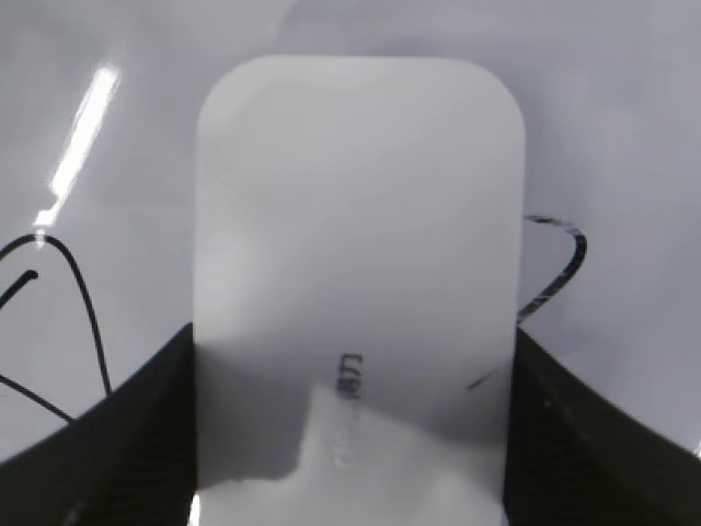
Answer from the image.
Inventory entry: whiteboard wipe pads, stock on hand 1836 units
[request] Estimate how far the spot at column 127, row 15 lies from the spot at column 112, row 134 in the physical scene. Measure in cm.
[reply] 2.7 centimetres
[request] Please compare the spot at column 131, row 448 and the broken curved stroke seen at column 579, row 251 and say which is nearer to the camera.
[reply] the spot at column 131, row 448
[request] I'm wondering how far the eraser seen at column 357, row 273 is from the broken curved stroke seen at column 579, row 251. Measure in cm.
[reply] 5.7 centimetres
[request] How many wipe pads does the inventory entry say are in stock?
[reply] The entry lists 1836 units in stock.
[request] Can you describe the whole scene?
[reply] A smooth, pale block with rounded corners fills the middle of the view, with dark gripper parts on both sides near the bottom. Behind it is a glossy whitish surface with black curved and straight strokes on the left and a patchy black curve on the right. A bright streak of reflected light shows at the upper left.
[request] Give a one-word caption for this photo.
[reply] Closeup
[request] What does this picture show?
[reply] A pale block with rounded corners sits between dark gripper parts, in front of a shiny whitish surface with black lines on it.
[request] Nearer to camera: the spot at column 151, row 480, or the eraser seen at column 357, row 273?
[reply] the spot at column 151, row 480
